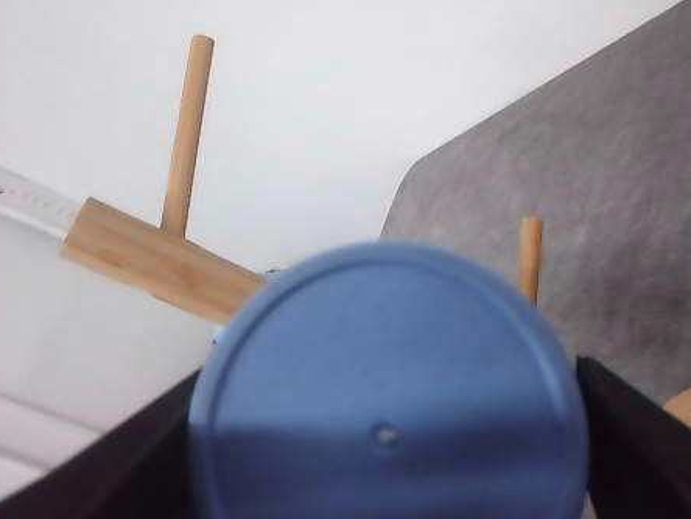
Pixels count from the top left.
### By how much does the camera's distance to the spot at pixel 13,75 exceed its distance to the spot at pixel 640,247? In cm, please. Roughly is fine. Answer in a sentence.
How much farther the spot at pixel 13,75 is than the spot at pixel 640,247 from the camera: 89 cm.

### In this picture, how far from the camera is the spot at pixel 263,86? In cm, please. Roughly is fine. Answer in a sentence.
In camera coordinates, the spot at pixel 263,86 has a depth of 103 cm.

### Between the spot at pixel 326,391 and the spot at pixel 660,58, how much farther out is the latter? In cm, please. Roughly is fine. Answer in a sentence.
Seen from the camera, the spot at pixel 660,58 lies further off than the spot at pixel 326,391 by about 49 cm.

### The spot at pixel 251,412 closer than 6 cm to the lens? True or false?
false

